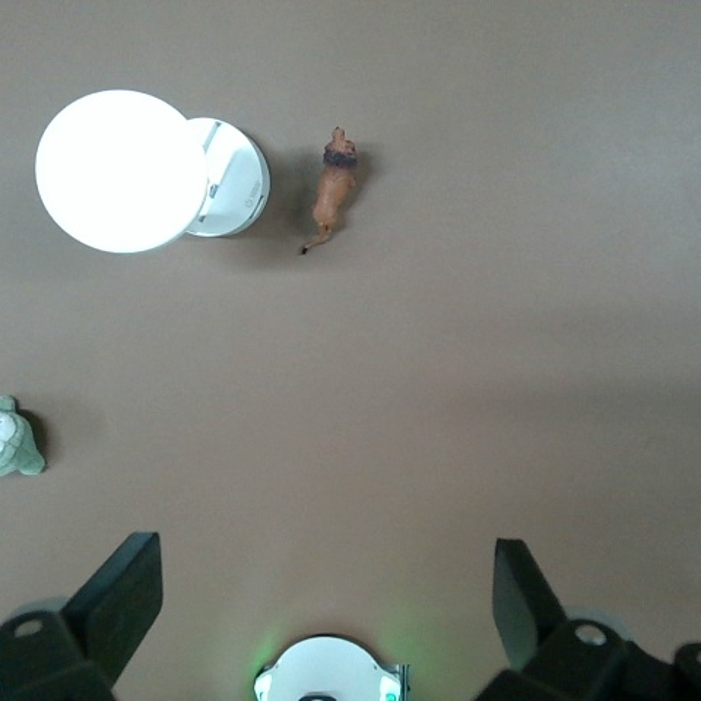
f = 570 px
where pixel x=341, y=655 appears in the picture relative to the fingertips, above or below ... below
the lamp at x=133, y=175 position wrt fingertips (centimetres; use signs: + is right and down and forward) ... -15.3, -16.9, 24.9
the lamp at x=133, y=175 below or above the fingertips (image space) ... above
